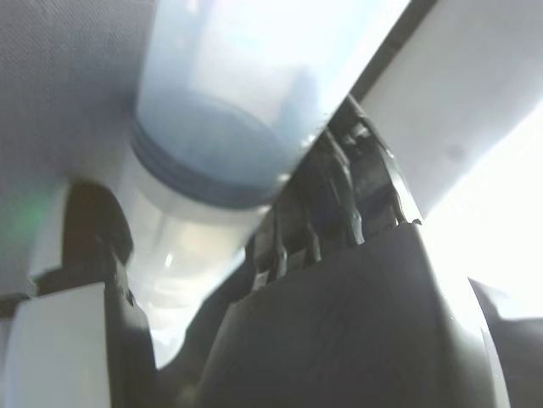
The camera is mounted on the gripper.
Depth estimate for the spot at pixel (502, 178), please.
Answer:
approximately 532 mm
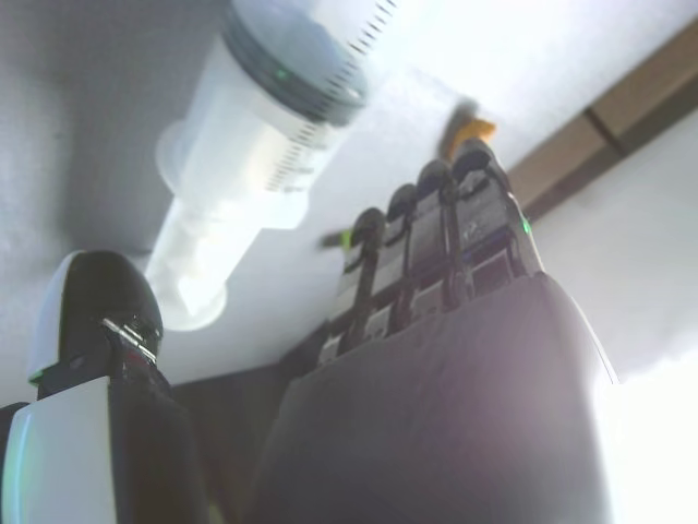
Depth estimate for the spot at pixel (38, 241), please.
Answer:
approximately 237 mm
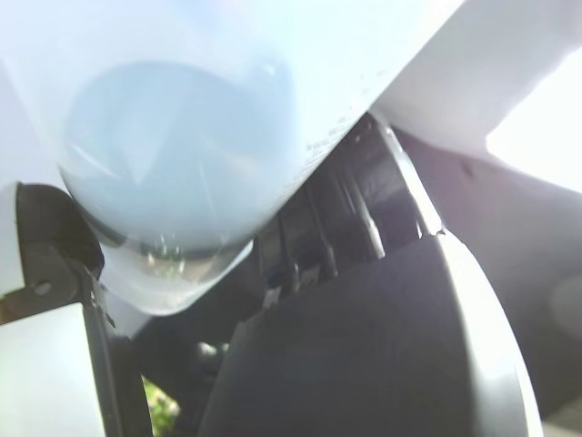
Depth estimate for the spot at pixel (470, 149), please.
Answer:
approximately 503 mm
